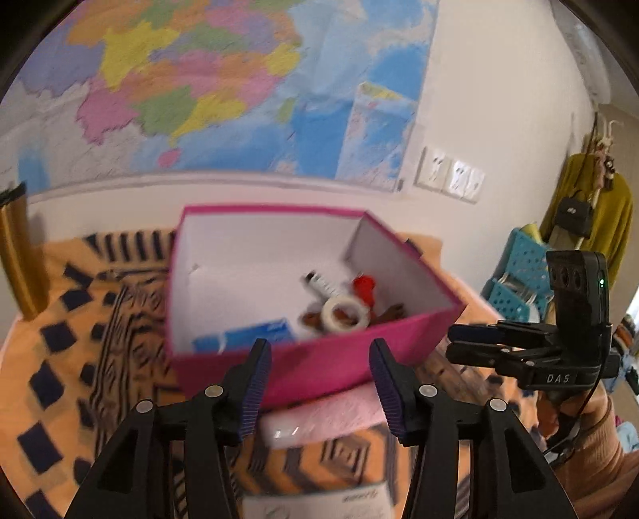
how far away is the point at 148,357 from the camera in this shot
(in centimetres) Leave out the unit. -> 21.5
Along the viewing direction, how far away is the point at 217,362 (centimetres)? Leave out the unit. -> 13.9
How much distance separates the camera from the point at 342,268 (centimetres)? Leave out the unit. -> 43.7
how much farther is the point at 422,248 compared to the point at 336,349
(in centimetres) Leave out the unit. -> 34.7
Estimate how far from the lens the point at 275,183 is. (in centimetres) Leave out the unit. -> 36.9
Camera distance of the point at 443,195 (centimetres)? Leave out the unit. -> 49.9
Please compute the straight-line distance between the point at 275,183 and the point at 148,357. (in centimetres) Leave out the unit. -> 30.9
